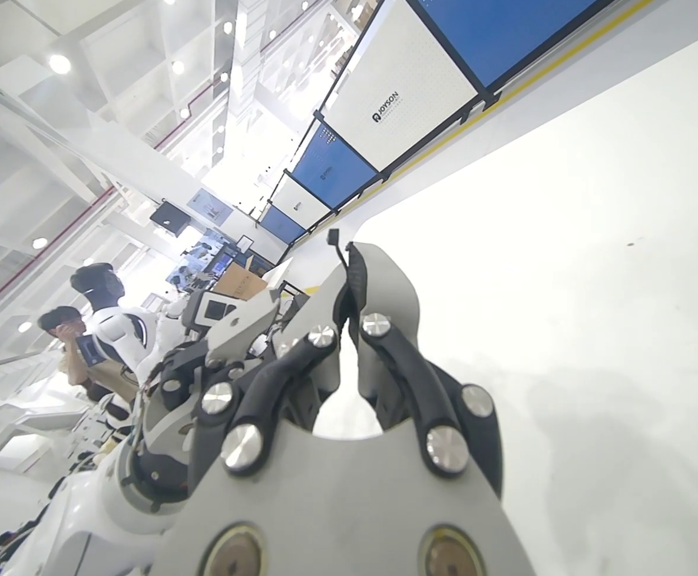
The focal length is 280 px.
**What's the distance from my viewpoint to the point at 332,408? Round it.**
36 centimetres

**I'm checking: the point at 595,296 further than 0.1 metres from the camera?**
Yes

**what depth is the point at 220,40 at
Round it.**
456 centimetres

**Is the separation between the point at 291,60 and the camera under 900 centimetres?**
Yes

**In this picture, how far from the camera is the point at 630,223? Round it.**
18 centimetres

